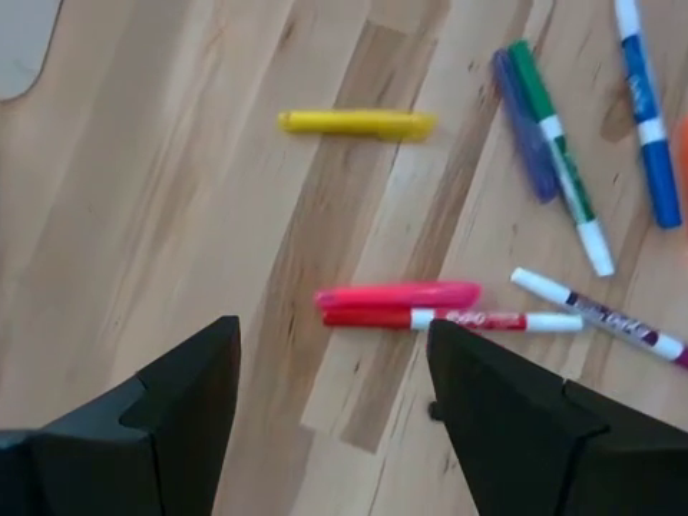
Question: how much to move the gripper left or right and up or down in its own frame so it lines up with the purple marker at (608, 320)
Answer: Right 15.1 centimetres; down 5.6 centimetres.

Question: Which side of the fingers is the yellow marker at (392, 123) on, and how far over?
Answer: Right 3.9 centimetres.

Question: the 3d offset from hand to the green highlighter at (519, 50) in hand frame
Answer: Right 11.0 centimetres; up 7.8 centimetres; forward 18.2 centimetres.

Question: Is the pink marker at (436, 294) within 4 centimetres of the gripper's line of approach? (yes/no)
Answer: No.

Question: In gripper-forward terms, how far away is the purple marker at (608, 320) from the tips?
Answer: About 12.0 centimetres.

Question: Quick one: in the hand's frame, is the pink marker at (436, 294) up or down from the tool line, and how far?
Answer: Down 4.5 centimetres.

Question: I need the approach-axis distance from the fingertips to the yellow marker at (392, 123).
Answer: About 17.0 centimetres.

